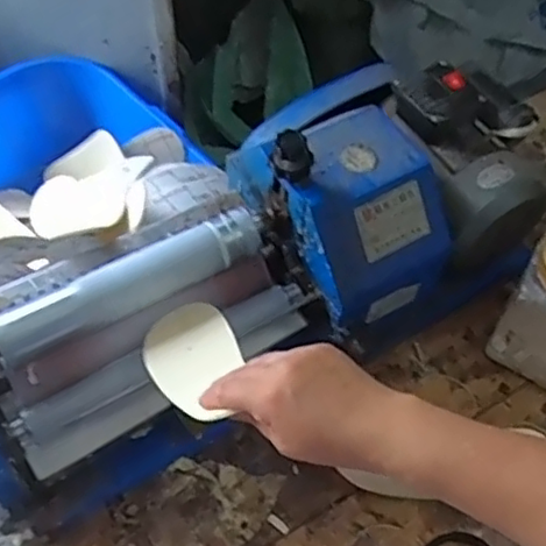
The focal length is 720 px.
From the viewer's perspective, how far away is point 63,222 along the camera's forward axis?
3.382 feet

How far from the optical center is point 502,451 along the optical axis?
1.402 feet

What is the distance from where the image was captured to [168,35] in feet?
3.750

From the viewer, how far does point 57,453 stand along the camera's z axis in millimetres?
668

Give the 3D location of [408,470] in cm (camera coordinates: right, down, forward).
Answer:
(8.5, 12.4, 44.7)

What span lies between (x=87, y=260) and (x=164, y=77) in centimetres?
54.2

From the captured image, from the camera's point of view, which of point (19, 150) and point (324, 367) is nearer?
point (324, 367)

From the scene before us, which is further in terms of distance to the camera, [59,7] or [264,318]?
[59,7]

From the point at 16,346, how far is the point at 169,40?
0.673 metres

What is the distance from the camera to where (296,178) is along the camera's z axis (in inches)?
26.26

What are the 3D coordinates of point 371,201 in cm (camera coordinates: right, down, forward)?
(9.6, -6.9, 70.1)

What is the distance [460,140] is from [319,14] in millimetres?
995

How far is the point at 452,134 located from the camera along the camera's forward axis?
0.789 metres

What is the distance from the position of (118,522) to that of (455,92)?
0.576m

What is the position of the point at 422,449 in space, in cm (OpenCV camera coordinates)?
(9.2, 10.9, 44.1)

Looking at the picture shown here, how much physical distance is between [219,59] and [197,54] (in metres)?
0.136

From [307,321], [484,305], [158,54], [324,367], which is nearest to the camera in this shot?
[324,367]

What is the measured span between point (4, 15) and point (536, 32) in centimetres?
101.0

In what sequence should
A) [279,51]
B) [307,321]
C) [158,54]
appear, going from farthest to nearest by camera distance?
[279,51] → [158,54] → [307,321]

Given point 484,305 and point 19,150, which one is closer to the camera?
point 484,305

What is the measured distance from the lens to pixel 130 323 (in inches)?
27.02

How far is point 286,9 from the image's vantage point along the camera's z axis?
5.642 feet

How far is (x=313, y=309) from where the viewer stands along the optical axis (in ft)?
2.486
